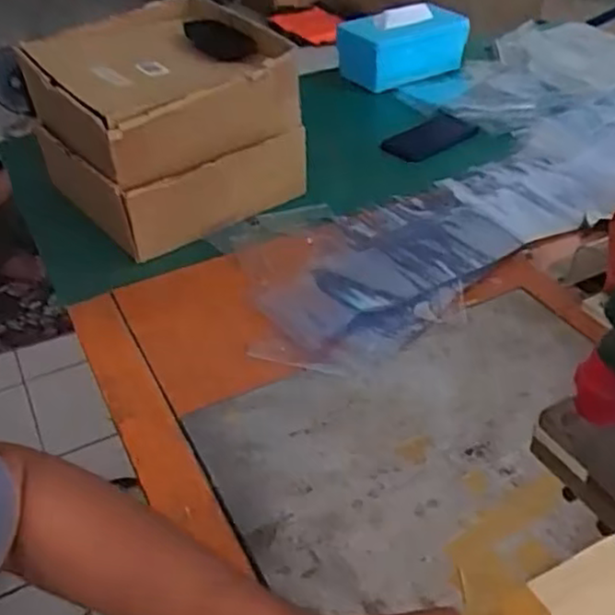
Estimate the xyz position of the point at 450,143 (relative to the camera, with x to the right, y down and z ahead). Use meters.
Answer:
(0.233, -0.268, 1.131)

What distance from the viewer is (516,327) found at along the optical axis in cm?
72.4

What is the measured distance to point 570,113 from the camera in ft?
3.63

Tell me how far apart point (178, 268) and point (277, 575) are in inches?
17.48

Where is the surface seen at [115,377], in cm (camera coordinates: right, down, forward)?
(-19.1, 7.0, 68.9)

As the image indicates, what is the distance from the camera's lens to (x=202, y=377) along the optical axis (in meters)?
0.68

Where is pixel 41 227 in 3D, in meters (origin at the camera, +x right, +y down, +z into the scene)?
(-0.356, -0.107, 0.932)

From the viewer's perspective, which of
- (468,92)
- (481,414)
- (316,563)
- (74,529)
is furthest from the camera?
(468,92)

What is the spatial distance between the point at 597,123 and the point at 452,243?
441 millimetres

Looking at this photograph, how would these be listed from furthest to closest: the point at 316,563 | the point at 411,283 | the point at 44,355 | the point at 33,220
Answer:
1. the point at 44,355
2. the point at 33,220
3. the point at 411,283
4. the point at 316,563

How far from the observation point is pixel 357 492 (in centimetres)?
56.2

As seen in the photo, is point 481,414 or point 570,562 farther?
point 481,414

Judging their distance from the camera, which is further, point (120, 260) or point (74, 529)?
point (120, 260)

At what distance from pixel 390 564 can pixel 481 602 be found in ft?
0.22

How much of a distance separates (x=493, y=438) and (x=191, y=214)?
46.9 centimetres

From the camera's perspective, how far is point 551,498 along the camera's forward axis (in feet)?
1.78

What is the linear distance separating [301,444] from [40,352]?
1.75 meters

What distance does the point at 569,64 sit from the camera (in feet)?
4.59

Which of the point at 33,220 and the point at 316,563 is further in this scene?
the point at 33,220

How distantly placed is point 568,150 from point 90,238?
0.69 m

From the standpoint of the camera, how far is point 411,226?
2.861 feet

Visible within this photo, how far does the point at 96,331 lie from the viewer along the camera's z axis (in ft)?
2.44

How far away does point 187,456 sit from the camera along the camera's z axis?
0.60 metres
